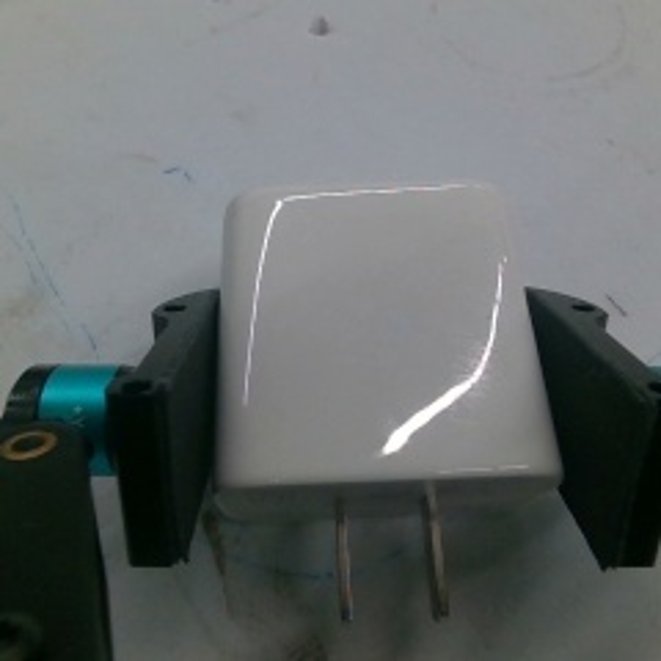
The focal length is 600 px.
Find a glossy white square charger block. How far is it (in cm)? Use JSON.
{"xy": [381, 395], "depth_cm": 7.9}
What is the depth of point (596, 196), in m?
0.129
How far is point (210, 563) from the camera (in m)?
0.097
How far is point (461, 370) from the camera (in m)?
0.081
